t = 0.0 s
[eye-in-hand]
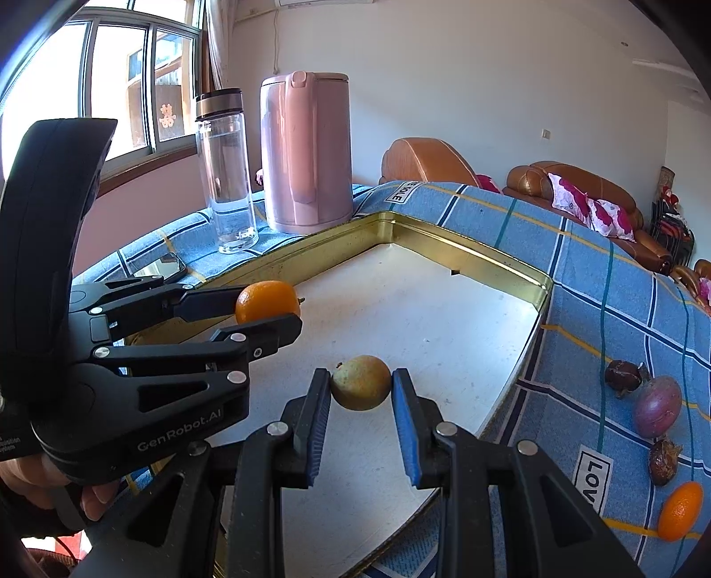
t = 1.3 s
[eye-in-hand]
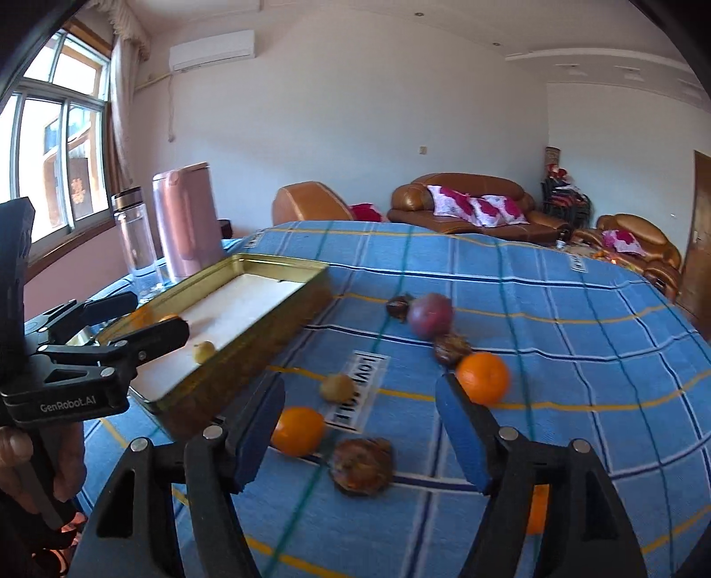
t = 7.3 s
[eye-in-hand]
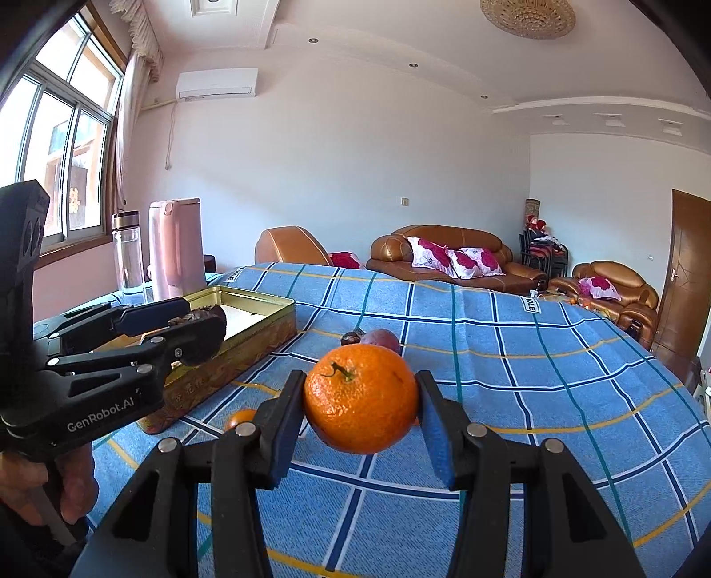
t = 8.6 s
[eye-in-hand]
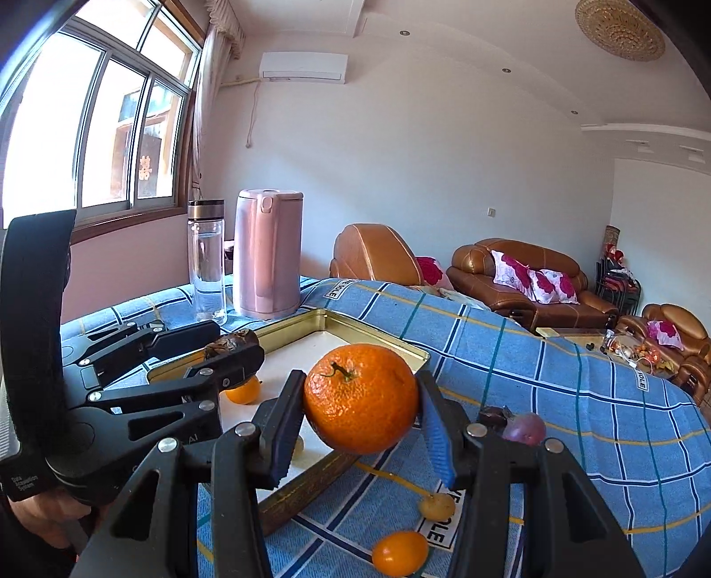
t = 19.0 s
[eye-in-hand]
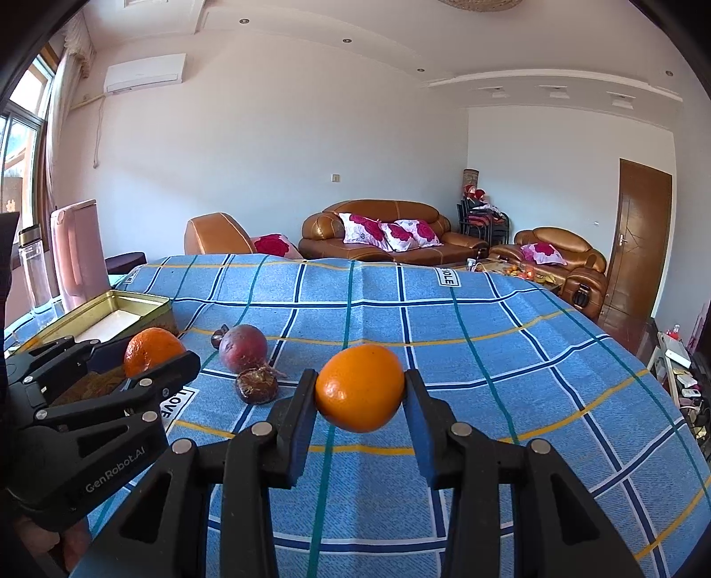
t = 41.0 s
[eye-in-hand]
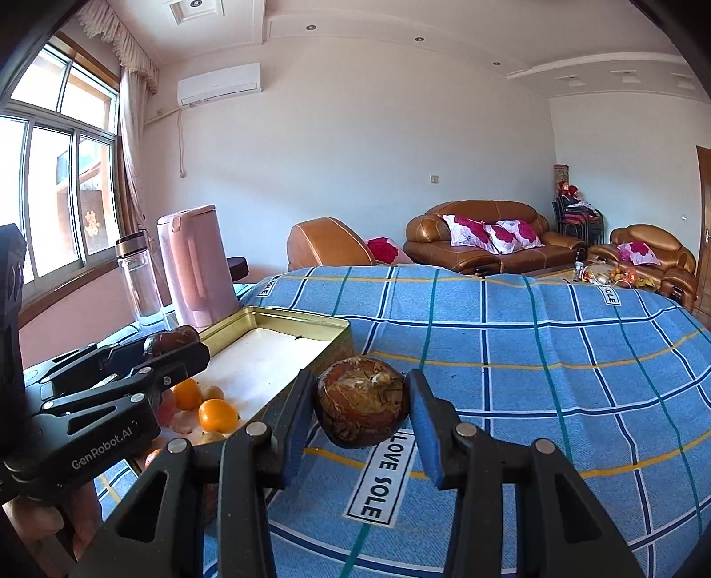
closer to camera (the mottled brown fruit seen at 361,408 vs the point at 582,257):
The mottled brown fruit seen at 361,408.
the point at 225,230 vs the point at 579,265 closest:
The point at 579,265.
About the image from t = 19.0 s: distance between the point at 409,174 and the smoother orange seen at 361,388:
147 inches.
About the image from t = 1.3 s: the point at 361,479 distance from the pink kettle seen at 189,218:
19 inches.
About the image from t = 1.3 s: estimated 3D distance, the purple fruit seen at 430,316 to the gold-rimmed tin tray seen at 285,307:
6 inches.
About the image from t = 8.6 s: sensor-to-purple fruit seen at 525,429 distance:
9 inches.
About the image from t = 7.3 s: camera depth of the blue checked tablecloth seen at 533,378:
12 inches.
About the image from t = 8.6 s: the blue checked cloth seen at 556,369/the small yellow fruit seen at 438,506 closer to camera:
The small yellow fruit.
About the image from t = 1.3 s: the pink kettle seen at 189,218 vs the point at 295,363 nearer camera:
The point at 295,363.
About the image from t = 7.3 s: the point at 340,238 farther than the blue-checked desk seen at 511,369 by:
96 inches.
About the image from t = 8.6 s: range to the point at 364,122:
83 inches.
